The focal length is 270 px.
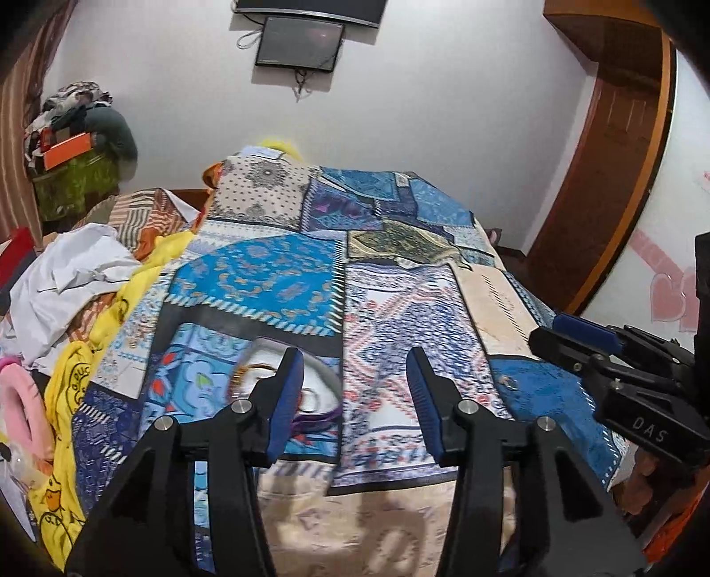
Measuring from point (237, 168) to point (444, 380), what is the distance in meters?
0.660

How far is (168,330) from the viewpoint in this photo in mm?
248

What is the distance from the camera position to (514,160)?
154.7cm

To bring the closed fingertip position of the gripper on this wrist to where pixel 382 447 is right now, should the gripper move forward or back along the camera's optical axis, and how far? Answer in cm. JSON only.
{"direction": "forward", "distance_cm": 4.4}

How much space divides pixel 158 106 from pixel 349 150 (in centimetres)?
114.7

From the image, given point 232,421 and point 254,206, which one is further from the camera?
point 254,206

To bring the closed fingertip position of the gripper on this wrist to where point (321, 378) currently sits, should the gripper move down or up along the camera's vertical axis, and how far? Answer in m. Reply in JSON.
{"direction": "down", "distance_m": 0.047}

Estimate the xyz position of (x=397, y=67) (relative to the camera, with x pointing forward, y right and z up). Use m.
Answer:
(1.091, 0.222, 1.163)

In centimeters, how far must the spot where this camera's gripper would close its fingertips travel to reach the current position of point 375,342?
18.2

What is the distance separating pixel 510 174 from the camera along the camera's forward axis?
1619 millimetres

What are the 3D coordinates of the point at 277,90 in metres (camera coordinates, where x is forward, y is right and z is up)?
(1.084, -0.401, 0.997)

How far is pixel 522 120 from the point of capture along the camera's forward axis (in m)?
1.341

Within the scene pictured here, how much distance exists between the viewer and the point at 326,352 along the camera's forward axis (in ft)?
0.944

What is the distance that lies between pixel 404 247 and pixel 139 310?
46.2 cm

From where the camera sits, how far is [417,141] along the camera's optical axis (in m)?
1.408

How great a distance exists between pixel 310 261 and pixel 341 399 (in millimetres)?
237

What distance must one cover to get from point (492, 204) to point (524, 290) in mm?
1602

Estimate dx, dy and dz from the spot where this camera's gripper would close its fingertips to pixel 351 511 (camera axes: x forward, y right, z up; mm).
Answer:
(12, -3, -123)

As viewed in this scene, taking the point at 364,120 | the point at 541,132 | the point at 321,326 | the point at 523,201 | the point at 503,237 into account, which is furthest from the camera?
the point at 503,237

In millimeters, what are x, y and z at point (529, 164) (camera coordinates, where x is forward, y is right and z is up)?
(1567, 1277, 902)

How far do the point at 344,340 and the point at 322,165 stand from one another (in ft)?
4.427

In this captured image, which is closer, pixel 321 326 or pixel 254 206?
pixel 321 326

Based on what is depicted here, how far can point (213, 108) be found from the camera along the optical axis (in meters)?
1.055

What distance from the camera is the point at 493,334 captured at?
30.4cm

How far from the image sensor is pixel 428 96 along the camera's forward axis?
1.220 meters

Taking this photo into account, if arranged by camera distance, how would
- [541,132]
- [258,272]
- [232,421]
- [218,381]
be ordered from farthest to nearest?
1. [541,132]
2. [258,272]
3. [218,381]
4. [232,421]

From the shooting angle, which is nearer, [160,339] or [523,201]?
[160,339]
